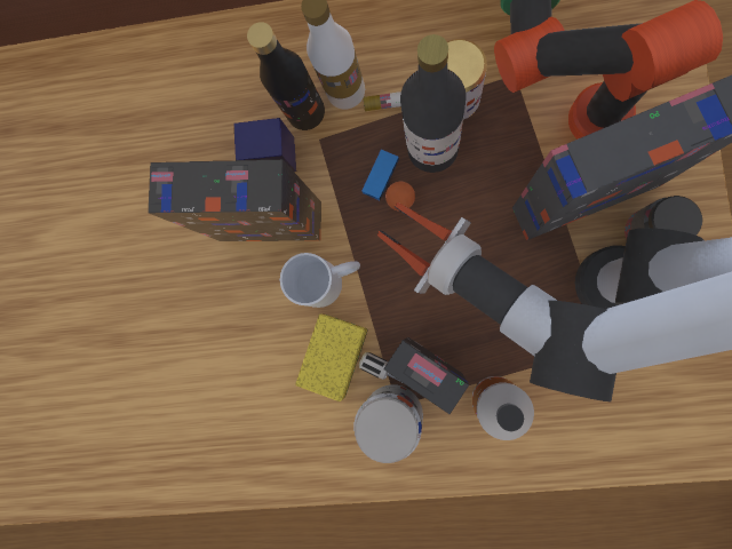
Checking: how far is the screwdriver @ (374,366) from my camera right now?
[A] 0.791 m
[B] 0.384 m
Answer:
A
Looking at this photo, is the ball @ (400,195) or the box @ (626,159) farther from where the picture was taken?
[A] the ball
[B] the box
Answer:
A
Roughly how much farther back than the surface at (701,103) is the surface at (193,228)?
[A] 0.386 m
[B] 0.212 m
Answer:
B
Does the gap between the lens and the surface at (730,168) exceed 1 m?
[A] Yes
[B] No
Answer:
A
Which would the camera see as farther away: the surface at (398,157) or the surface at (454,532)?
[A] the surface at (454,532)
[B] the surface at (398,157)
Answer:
A
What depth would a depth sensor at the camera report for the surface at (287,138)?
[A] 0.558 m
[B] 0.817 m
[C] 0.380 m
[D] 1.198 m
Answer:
B
